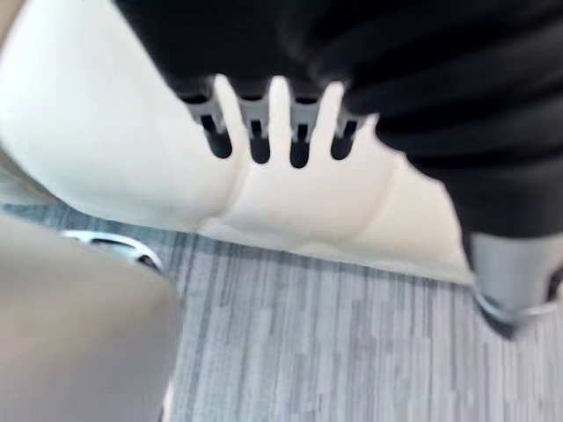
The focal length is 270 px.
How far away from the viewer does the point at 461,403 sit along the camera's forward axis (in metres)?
0.928

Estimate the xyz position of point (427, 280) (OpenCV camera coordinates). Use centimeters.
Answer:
(48.6, 21.3, 93.2)

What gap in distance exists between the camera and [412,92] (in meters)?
0.060

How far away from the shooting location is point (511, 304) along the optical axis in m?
0.176

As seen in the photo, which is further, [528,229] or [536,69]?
[528,229]

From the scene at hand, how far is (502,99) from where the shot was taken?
76mm

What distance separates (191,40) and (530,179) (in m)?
0.124

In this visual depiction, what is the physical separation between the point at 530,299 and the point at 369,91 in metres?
0.190

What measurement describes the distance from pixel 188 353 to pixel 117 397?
615 millimetres

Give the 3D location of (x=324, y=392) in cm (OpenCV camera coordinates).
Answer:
(10.5, 51.4, 78.8)

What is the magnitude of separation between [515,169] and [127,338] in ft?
0.564

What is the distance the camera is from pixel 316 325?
797 millimetres

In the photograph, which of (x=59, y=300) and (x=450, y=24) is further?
(x=59, y=300)

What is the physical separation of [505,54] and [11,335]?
0.165m

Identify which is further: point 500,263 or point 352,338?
point 352,338

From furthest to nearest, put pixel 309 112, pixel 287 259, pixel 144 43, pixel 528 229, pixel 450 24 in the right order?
pixel 287 259 → pixel 309 112 → pixel 528 229 → pixel 144 43 → pixel 450 24

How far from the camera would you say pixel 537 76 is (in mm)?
70

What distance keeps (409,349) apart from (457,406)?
29.2cm

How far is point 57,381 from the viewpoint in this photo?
9.0cm

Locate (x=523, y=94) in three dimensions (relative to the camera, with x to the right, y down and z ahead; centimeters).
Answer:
(6.6, -3.5, 7.4)

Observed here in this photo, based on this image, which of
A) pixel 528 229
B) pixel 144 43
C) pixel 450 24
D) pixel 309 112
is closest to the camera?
pixel 450 24

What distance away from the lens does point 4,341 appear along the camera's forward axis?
82 millimetres

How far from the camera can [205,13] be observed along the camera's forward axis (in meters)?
0.076
